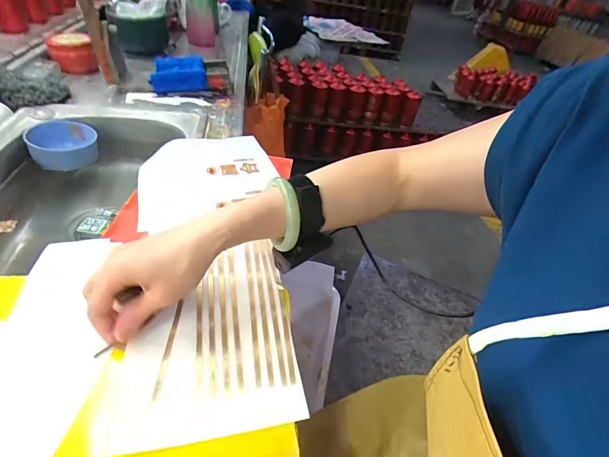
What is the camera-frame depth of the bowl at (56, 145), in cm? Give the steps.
Opposite edges: (22, 137), (97, 137)
True size parallel to the image plane ≈ 14.2 cm
Size in the image = 97 − 22 = 75 px
Focal length ≈ 350 px
Depth = focal length × true size / size in the image = 350 × 14.2 / 75 = 66.3 cm
